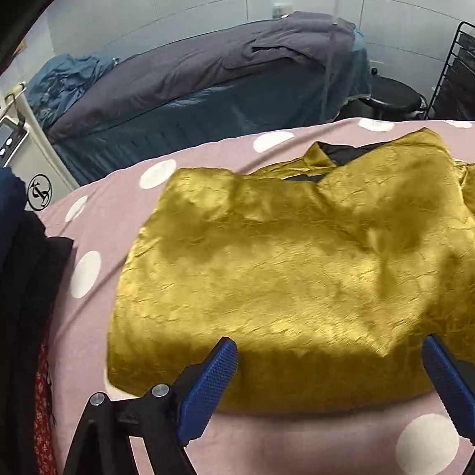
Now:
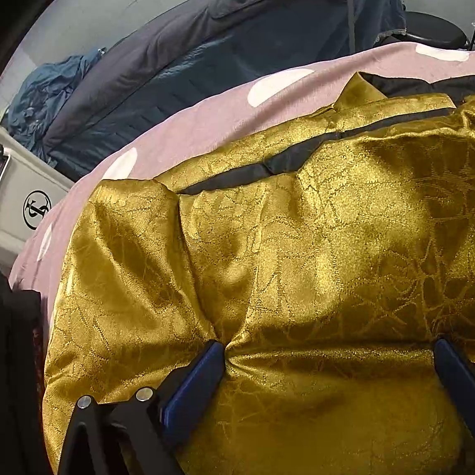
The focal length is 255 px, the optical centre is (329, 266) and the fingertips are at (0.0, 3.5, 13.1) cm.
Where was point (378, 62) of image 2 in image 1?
[331, 133]
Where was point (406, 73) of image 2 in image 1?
[344, 141]
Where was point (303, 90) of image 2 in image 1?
[286, 146]
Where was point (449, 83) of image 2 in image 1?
[367, 147]
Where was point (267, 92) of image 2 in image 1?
[266, 144]
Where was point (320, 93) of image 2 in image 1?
[295, 150]
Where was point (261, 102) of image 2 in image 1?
[263, 150]
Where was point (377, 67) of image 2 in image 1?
[329, 136]
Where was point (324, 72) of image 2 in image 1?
[299, 137]
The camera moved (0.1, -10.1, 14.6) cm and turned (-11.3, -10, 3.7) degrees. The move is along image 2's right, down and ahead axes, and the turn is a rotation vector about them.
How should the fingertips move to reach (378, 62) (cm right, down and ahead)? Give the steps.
Match in image 1: (331, 133)
Lens distortion: too large to triangulate
Depth: about 18.2 cm
Right of the camera: about 4.6 cm
Down from the camera: about -19.5 cm
From the fingertips = (right, down, depth) - fingertips = (4.6, -19.5, 18.2) - (0.0, 3.5, 13.1) = (4.6, -23.0, 5.1) cm
Would closing now pinch that exact spot? no
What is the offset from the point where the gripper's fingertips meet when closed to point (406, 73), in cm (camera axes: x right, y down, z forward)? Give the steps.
Match in image 1: (344, 141)
Lens distortion: too large to triangulate
Depth: about 17.4 cm
Right of the camera: about 6.9 cm
Down from the camera: about -17.5 cm
From the fingertips = (right, down, depth) - fingertips = (6.9, -17.5, 17.4) - (0.0, 3.5, 13.1) = (6.9, -21.0, 4.3) cm
Would closing now pinch that exact spot? no
